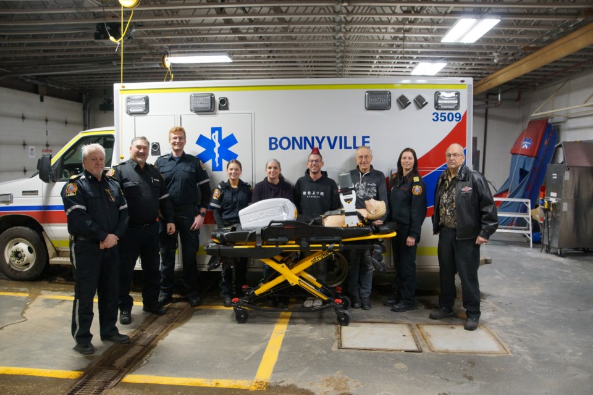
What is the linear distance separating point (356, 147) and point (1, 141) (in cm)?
1044

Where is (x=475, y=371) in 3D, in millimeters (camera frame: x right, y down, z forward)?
(1438, 1394, 3287)

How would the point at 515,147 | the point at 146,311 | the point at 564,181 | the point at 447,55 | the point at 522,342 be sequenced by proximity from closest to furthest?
the point at 522,342
the point at 146,311
the point at 564,181
the point at 447,55
the point at 515,147

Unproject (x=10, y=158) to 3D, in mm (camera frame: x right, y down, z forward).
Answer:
(-7723, -1044, 11086)

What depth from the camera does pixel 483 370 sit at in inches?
130

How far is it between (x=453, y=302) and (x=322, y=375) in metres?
1.92

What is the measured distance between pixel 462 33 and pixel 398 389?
6.52 meters

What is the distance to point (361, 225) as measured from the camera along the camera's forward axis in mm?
4027

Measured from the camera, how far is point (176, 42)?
28.0ft

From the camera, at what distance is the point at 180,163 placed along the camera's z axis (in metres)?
4.55

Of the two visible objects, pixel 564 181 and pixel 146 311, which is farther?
pixel 564 181

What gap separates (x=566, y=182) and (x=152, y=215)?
733cm

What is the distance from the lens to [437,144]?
4.66m

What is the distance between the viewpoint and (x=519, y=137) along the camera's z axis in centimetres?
1134

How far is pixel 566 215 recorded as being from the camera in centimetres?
757

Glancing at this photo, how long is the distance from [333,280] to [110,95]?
12.4 m

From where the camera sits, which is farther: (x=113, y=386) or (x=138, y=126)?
(x=138, y=126)

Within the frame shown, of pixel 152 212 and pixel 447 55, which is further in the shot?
pixel 447 55

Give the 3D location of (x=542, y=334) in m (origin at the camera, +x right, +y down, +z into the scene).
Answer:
(2.45, 1.36, 4.08)

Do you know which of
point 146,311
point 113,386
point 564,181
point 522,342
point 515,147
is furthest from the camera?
point 515,147

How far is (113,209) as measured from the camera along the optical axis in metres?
3.65

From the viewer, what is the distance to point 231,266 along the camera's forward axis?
4.43 m

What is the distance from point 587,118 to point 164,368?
10747mm
